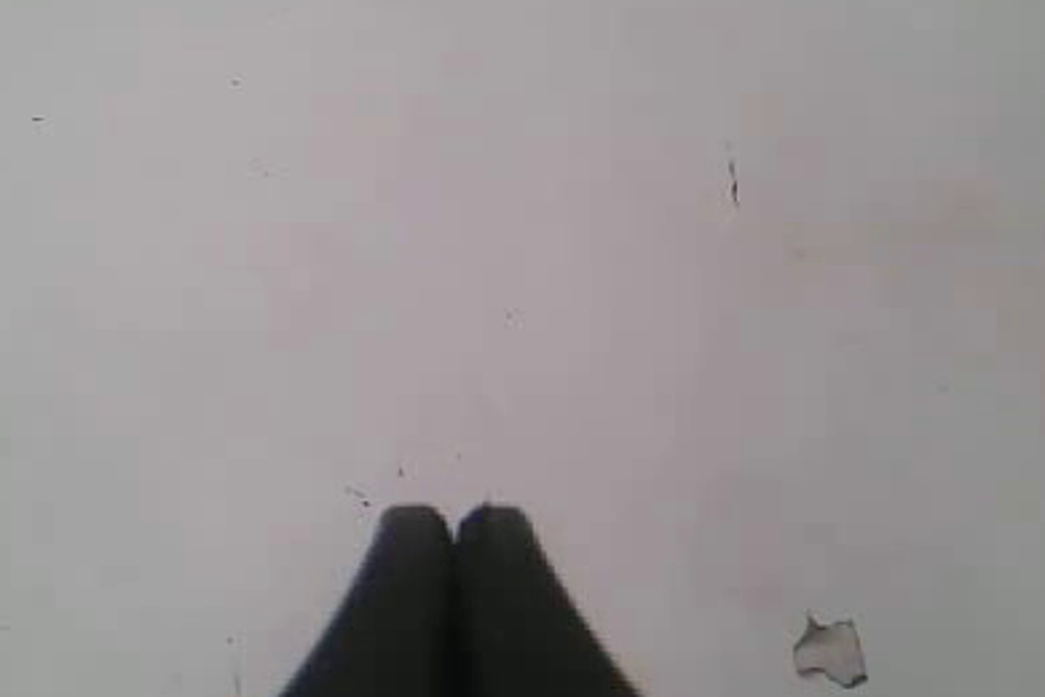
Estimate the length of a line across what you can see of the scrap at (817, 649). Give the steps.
Physical size ≈ 2.0 cm
Edge pixels: (791, 646), (863, 656)
Apparent size = sqrt((863 - 791)^2 + (656 - 646)^2) = 73 px
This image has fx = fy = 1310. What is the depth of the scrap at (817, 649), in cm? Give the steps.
Distance = focal length * physical size / apparent size = 1310 * 2.0 / 73 = 35.9 cm
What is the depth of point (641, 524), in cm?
39.4
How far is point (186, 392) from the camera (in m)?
0.407
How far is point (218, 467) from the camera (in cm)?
38.7
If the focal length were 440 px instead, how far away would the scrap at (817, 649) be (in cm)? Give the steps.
Distance = focal length * physical size / apparent size = 440 * 2.0 / 73 = 12.1 cm
